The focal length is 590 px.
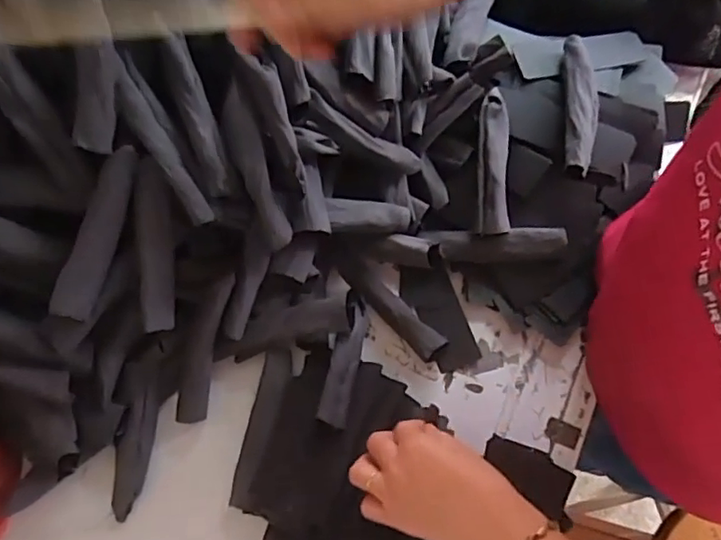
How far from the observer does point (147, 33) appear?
324mm

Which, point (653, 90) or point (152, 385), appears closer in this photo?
point (152, 385)

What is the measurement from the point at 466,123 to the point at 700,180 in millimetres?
334

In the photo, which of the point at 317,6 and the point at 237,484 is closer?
the point at 317,6

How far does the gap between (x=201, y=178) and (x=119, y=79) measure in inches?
3.77

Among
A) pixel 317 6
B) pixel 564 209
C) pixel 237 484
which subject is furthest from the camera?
pixel 564 209

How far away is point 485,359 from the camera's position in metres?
0.594

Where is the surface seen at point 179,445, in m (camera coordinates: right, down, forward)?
(-0.176, 0.170, 0.567)

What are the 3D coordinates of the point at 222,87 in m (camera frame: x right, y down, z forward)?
(-0.115, -0.153, 0.488)

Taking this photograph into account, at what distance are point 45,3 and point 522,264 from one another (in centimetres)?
45.9

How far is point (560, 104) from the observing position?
62.0 cm

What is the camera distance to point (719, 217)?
32.3 cm

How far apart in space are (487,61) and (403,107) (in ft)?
0.371

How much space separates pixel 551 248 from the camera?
1.893 ft

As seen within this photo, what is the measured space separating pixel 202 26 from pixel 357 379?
1.130 feet

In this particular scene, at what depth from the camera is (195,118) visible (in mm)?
484

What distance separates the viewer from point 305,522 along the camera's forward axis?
0.499m

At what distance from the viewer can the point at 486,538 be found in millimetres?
416

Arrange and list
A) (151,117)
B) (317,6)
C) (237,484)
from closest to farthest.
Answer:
(317,6), (151,117), (237,484)

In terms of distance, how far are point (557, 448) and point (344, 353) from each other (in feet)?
0.738

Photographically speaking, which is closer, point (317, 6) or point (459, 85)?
point (317, 6)

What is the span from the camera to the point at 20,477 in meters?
0.548

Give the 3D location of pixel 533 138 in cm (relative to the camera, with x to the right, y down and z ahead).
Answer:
(17.8, -13.5, 60.2)
